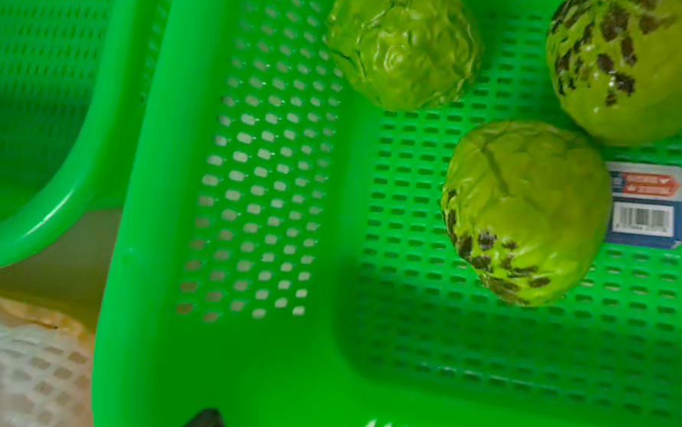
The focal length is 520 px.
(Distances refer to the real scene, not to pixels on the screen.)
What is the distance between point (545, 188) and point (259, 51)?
127mm

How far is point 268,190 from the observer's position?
23.5cm

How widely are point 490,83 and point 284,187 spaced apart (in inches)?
4.30

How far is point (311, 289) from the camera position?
26.5cm

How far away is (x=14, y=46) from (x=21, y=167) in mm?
76

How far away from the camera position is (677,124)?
0.172m

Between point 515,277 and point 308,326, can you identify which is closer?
point 515,277

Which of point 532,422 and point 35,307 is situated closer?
point 532,422

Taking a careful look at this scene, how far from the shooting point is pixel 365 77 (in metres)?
0.219

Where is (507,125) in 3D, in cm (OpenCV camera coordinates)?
(6.5, -3.2, 19.0)

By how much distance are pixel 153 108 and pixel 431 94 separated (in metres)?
0.108

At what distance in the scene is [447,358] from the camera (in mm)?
245

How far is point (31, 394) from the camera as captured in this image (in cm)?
22.1

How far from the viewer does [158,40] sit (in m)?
0.222

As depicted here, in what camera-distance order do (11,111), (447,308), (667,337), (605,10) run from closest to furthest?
(605,10)
(667,337)
(447,308)
(11,111)

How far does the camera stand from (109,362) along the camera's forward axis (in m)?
0.201

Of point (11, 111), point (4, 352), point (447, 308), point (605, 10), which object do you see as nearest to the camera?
point (605, 10)

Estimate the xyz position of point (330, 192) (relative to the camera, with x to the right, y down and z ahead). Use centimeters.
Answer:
(-0.3, -1.1, 26.6)

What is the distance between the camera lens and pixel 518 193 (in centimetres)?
17.2

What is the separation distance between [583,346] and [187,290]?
0.163 m

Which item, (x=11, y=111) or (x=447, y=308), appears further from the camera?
(x=11, y=111)

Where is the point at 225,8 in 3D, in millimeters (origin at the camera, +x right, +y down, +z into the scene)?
(-42, -74, 208)

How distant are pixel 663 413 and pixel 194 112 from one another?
220 mm
